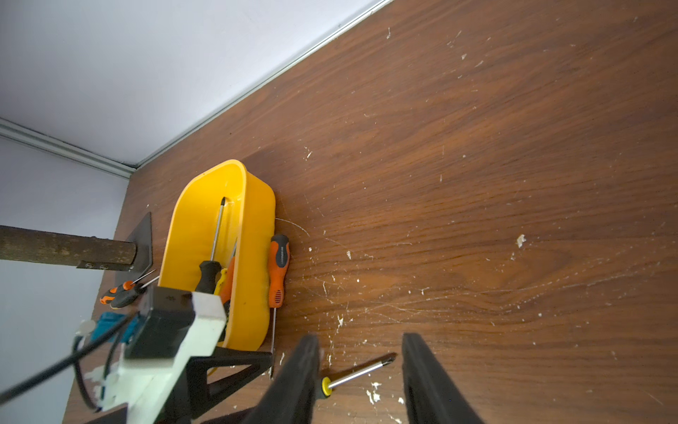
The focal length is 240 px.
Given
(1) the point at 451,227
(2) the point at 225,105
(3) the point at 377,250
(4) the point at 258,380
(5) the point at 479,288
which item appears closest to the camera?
(5) the point at 479,288

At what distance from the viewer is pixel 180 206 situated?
38.1cm

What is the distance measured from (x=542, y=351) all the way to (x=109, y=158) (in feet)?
3.306

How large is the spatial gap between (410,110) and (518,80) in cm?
11.2

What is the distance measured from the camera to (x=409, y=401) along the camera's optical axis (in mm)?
86

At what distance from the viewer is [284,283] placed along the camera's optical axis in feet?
1.027

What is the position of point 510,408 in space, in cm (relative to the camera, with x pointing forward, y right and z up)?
(17.6, 12.0, -13.6)

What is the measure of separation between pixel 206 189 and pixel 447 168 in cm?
36.1

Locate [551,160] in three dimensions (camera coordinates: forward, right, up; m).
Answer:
(0.210, 0.178, 0.044)

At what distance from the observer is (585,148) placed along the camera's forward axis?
200mm

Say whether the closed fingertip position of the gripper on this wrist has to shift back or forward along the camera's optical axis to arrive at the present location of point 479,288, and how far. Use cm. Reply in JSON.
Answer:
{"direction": "forward", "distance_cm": 11.3}

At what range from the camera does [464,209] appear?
0.763 feet

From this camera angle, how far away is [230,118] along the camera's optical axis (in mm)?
526

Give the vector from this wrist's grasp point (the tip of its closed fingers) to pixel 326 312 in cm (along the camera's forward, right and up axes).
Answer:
(17.7, -2.6, -5.5)

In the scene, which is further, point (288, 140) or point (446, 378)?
point (288, 140)

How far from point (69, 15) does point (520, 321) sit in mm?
703

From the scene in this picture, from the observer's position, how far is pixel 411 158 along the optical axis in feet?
0.908

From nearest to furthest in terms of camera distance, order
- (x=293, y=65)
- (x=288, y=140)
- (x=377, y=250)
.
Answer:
(x=377, y=250), (x=288, y=140), (x=293, y=65)

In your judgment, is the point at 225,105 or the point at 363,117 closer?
the point at 363,117

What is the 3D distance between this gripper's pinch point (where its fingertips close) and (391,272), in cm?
16.1

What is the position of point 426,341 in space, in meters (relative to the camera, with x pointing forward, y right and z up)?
(0.215, 0.070, -0.108)

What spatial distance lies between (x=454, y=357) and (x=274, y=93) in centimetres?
48.6

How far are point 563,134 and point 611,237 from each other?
0.293 ft

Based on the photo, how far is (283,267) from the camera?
0.305 m

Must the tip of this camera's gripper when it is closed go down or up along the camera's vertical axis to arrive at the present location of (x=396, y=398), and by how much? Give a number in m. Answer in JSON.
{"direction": "down", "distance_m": 0.105}

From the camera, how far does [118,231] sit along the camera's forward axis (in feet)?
2.163
